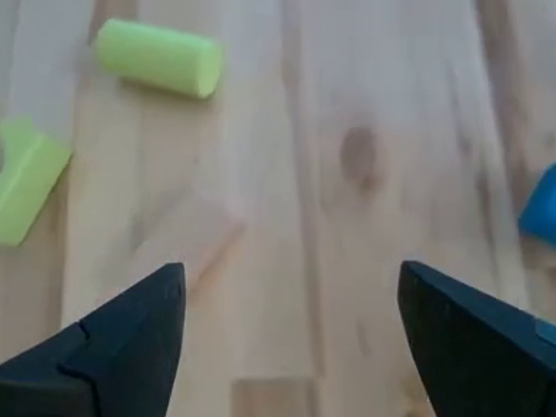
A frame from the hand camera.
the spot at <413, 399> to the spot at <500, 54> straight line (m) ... 0.17
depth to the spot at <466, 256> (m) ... 0.21
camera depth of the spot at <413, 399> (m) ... 0.20
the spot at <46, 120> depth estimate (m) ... 0.26
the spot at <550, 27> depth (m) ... 0.23
